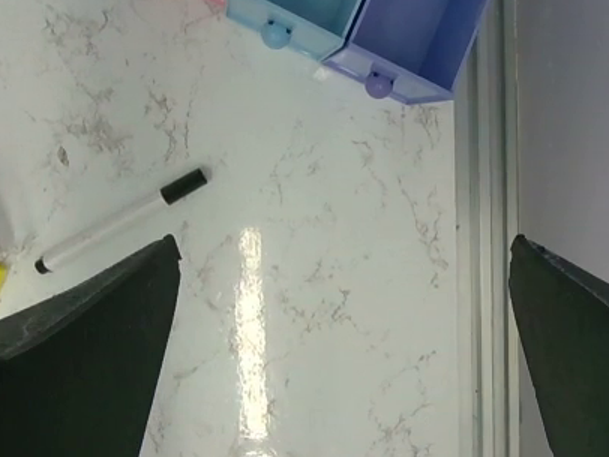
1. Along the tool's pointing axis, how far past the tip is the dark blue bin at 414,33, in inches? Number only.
11.0
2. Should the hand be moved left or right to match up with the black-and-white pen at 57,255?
left
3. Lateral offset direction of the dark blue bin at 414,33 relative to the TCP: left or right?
right
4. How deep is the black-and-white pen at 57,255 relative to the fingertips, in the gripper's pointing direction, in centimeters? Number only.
13.0
